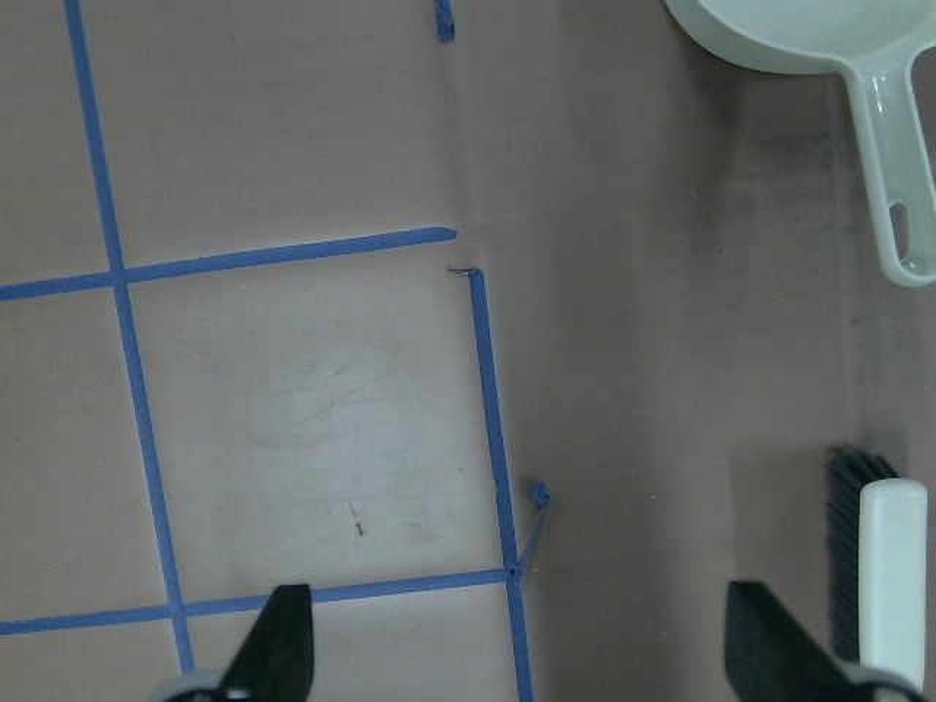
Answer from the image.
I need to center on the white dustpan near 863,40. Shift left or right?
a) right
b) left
a
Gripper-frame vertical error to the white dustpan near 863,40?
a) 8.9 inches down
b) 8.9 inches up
b
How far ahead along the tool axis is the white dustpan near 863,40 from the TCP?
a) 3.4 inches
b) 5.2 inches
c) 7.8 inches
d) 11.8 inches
d
